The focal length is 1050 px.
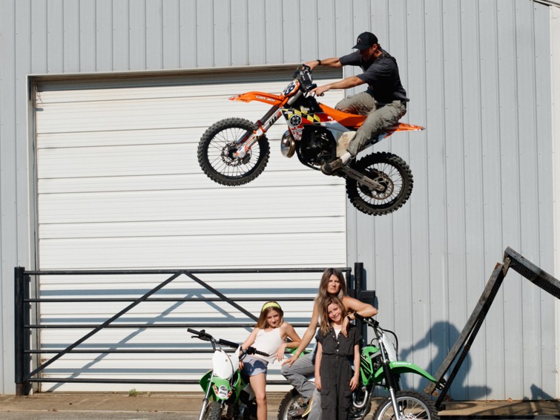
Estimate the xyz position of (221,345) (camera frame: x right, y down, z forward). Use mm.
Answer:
(-537, 1241, 9656)

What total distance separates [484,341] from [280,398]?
257 cm

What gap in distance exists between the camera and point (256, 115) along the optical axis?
43.3 feet

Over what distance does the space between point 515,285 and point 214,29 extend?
4893 mm

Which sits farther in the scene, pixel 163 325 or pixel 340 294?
pixel 163 325

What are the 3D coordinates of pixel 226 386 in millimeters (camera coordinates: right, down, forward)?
(-464, 1537, 9151)

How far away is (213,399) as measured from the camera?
29.9 feet

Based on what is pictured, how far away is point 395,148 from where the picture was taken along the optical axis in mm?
12867

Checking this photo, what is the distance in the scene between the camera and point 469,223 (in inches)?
501

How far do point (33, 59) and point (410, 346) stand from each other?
6058 mm

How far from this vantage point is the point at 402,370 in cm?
937

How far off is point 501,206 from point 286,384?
135 inches

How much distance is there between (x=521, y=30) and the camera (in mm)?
12705

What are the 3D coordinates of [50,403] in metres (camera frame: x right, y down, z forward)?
(-2.80, 2.36, 12.91)

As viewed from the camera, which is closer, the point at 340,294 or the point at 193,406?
the point at 340,294

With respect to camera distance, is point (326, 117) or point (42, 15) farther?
point (42, 15)

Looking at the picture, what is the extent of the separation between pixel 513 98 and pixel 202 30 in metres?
3.97

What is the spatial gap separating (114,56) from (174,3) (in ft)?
3.37

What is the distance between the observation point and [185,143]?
13.5 meters

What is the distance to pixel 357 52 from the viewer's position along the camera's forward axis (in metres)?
9.27

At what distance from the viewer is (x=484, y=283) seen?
41.5 feet
